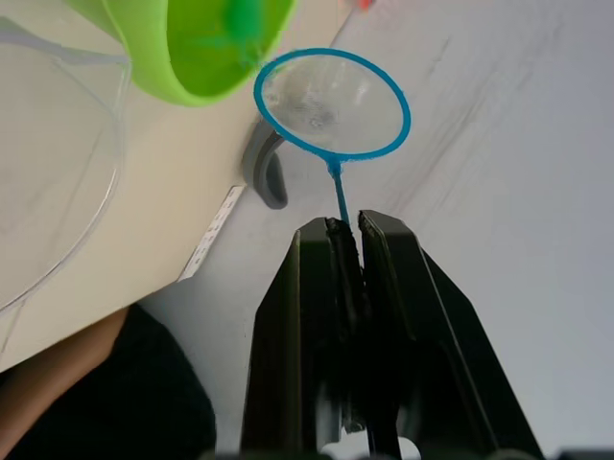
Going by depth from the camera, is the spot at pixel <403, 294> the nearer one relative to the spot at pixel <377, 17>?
Yes
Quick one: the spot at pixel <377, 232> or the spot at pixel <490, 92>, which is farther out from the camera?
The spot at pixel <490, 92>
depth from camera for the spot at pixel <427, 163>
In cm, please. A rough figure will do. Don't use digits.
Sixty-three centimetres
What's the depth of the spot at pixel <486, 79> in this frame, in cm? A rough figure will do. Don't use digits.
Sixty centimetres
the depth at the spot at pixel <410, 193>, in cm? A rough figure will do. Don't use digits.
Sixty-four centimetres
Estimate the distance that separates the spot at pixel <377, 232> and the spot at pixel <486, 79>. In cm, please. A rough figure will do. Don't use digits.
Sixty-five centimetres
